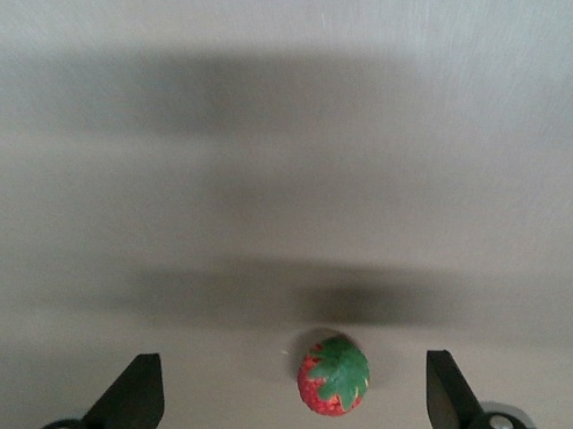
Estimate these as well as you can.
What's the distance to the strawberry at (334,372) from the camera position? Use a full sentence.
The strawberry at (334,372) is at a depth of 0.187 metres.
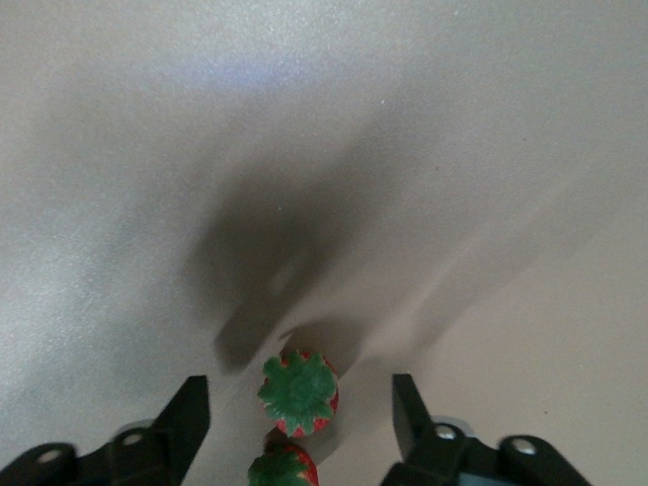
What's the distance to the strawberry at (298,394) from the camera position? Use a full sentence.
The strawberry at (298,394) is at a depth of 0.145 metres.
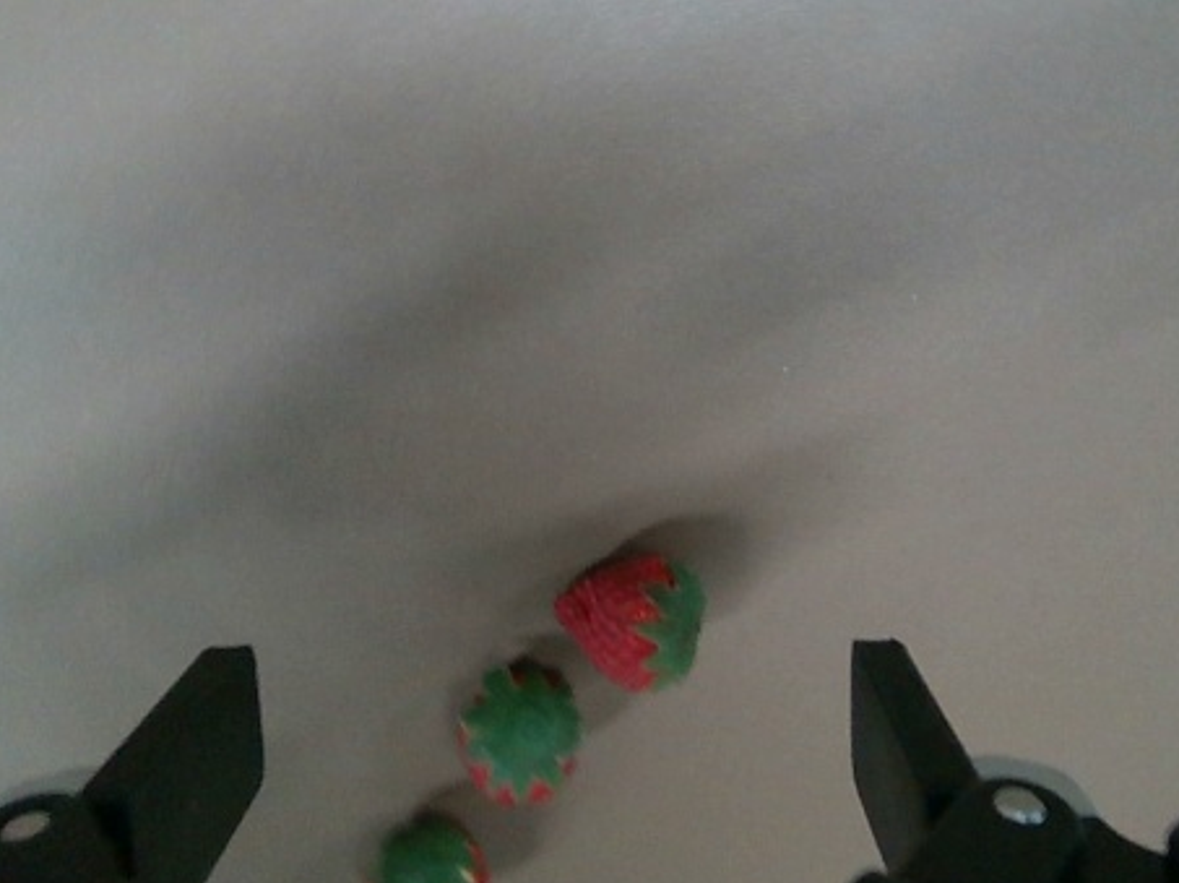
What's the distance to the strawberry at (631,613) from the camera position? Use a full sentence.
The strawberry at (631,613) is at a depth of 0.232 metres.
